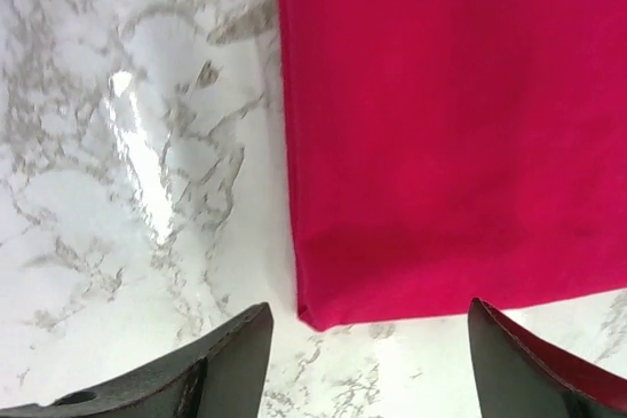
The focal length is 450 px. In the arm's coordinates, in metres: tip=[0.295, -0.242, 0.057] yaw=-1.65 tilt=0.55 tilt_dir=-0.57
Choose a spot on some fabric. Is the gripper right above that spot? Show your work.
Fabric: at (509, 144)
Spot straight below the gripper: (343, 270)
Gap right in the picture ≈ 0.070 m
Gap up in the picture ≈ 0.047 m
Picture right, in the arm's axes = (cos(yaw), sin(yaw)) = (cos(-1.65), sin(-1.65)) = (-0.079, -0.997)
Picture up, in the arm's axes = (-sin(yaw), cos(yaw)) = (0.997, -0.079)
Move = gap right * picture right + gap up * picture up = 0.070 * (-0.079, -0.997) + 0.047 * (0.997, -0.079) = (0.041, -0.074) m
Target = tip + move = (0.295, -0.242) + (0.041, -0.074) = (0.336, -0.316) m
Length of the move = sqrt(0.041^2 + (-0.074)^2) = 0.085 m
Lined up (within 0.02 m)? 0.085 >= 0.02, so no
